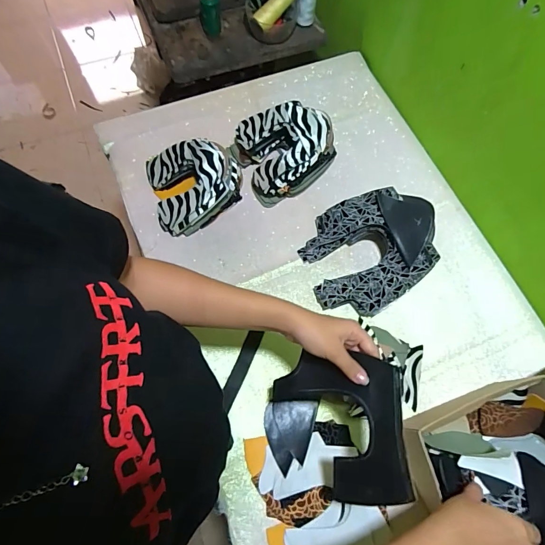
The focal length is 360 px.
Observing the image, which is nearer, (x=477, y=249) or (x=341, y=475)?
(x=341, y=475)

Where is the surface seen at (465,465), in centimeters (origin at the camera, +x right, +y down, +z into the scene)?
(24.6, 24.6, 45.9)

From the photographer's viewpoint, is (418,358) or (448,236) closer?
(418,358)

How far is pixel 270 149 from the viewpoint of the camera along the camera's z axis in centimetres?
71.4

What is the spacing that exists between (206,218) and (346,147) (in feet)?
1.085

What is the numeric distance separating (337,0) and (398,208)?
72.0 cm

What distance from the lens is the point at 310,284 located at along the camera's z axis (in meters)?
0.633

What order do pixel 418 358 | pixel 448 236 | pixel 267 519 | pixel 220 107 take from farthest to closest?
1. pixel 220 107
2. pixel 448 236
3. pixel 418 358
4. pixel 267 519

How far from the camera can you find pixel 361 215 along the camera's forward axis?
0.613 meters

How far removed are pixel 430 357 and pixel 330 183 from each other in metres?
0.368

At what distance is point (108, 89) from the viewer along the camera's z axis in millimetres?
1745

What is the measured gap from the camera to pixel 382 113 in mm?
786

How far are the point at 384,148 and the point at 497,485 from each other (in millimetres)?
601

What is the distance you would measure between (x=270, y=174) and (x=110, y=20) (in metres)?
1.893

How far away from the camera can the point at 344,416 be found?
0.554 metres

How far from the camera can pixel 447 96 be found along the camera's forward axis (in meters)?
0.651

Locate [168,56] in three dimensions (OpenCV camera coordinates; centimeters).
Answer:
(-23.5, -48.8, 80.9)

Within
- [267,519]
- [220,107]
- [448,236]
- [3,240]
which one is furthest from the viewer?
[220,107]

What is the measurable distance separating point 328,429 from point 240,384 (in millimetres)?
151

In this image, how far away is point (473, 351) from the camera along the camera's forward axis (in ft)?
1.972

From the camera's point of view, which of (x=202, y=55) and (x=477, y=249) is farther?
(x=202, y=55)

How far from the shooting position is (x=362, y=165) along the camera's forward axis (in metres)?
0.732

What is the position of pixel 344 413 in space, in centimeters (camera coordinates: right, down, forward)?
(11.0, 21.7, 55.6)
